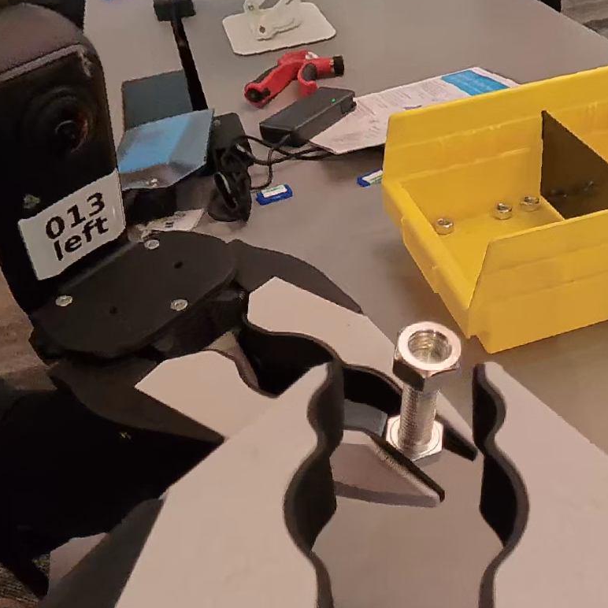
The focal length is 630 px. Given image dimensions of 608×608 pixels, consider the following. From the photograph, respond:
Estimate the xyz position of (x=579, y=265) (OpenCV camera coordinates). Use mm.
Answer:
(186, -24, 408)

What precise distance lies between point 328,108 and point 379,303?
401 millimetres

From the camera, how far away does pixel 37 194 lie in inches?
8.84

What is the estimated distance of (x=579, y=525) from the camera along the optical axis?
0.079 m

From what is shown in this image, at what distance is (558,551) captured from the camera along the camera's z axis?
0.075 metres

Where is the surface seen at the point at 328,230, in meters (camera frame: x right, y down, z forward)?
(0.032, -0.063, 0.638)

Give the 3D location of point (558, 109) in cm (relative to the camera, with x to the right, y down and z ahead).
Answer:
(22.8, -16.3, 56.5)

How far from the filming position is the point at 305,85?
91.4 centimetres

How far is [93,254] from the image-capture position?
0.261m

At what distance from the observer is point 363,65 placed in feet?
3.329

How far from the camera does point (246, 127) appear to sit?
90.4cm

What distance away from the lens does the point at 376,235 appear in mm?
614

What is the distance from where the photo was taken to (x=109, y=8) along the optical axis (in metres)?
1.506
